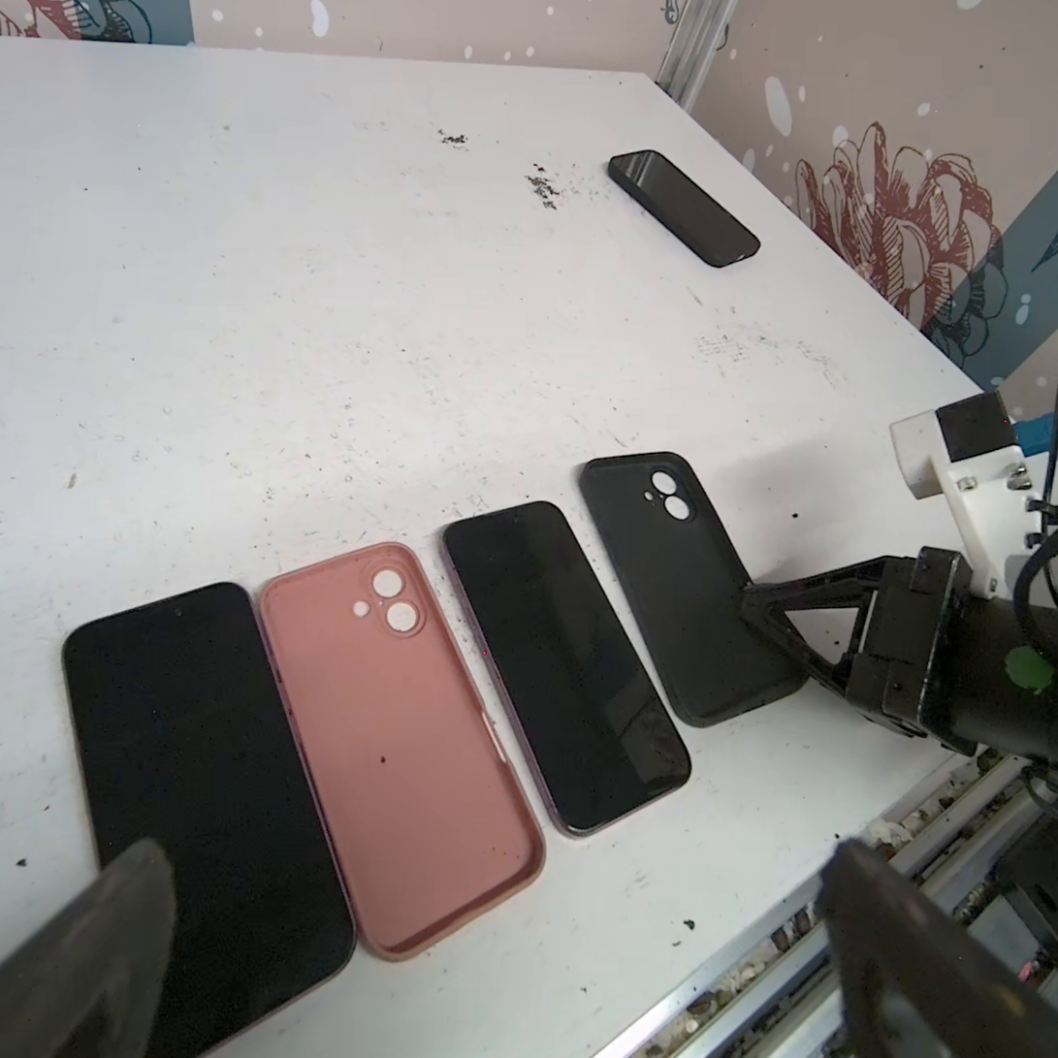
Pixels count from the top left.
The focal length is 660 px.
in the image, relative to the black phone case @ (724,672), is the pink case @ (433,830) left or right?
left
The black phone case @ (724,672) doesn't move. Which way, right or left, does the dark phone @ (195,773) need to travel in the image to reach it?
right
Would the gripper, opening to 12 centimeters, be wide enough for the pink case @ (433,830)? Write 1 for yes and 0 for no.
1
